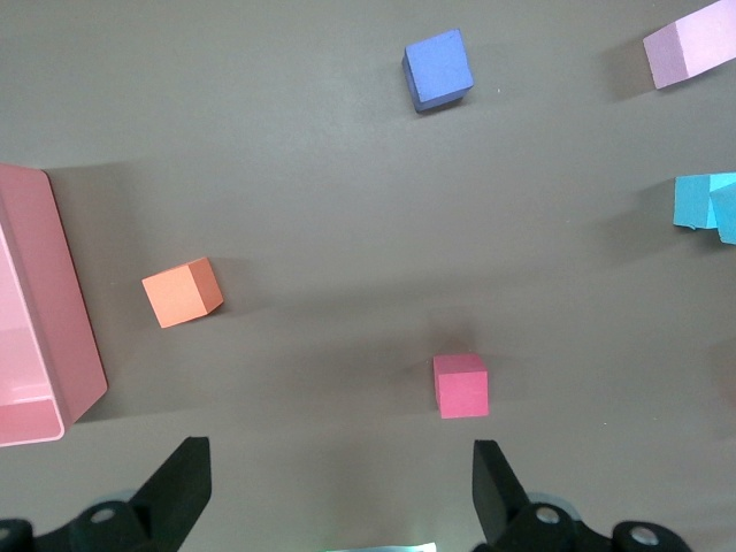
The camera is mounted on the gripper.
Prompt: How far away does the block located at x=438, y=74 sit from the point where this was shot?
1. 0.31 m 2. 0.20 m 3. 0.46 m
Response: 3. 0.46 m

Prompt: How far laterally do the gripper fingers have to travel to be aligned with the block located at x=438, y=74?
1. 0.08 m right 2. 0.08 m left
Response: 1. 0.08 m right

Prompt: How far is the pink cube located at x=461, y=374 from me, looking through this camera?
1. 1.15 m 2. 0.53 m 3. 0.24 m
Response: 2. 0.53 m

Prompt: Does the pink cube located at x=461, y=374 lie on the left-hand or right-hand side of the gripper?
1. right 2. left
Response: 1. right

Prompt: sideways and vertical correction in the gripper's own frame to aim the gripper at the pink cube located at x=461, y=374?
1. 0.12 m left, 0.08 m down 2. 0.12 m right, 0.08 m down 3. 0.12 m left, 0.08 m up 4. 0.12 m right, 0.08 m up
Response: 2. 0.12 m right, 0.08 m down

